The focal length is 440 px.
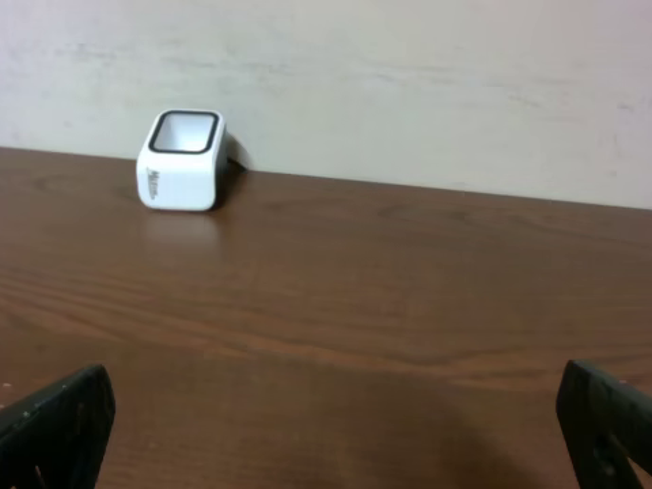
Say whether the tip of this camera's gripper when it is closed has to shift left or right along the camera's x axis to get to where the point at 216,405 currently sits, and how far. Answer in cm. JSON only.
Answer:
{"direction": "left", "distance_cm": 7.1}

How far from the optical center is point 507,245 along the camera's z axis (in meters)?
0.473

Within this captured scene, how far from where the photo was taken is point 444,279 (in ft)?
1.360

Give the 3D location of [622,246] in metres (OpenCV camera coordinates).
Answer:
(0.328, 0.002, 0.479)

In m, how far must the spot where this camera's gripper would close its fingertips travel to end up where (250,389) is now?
0.219

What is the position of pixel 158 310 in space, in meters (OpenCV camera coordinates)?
(-0.137, 0.054, 0.362)

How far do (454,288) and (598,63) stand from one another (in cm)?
32.2

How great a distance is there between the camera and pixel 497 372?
1.046ft

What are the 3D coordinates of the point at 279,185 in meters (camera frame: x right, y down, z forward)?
(-0.061, -0.078, 0.581)

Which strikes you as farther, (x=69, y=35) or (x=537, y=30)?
(x=69, y=35)

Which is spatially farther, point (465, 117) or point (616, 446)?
point (465, 117)

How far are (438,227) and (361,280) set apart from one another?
14.0 centimetres

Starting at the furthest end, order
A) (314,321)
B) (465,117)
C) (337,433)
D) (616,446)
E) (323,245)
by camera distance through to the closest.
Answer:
(465,117) > (323,245) > (314,321) > (337,433) > (616,446)

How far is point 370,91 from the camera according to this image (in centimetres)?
54.3

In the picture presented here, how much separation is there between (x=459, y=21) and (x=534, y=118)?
14.8 cm

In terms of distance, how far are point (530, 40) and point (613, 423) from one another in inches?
20.41

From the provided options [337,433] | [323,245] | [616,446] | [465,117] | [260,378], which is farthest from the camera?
[465,117]

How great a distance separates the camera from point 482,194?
22.84 inches

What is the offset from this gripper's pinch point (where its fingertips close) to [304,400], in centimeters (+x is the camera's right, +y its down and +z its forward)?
(-1.5, 6.9, 19.8)

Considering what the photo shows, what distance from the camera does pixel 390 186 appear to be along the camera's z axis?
1.937ft

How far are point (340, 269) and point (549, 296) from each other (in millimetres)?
193

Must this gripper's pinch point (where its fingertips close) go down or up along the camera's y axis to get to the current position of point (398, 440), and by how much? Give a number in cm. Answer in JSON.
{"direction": "down", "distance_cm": 8.6}

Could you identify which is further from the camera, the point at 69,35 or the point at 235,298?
the point at 69,35

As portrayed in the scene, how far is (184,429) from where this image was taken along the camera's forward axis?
0.885 feet

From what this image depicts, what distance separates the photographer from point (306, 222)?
19.71 inches

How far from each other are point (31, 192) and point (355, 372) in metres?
0.468

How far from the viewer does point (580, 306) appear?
388 millimetres
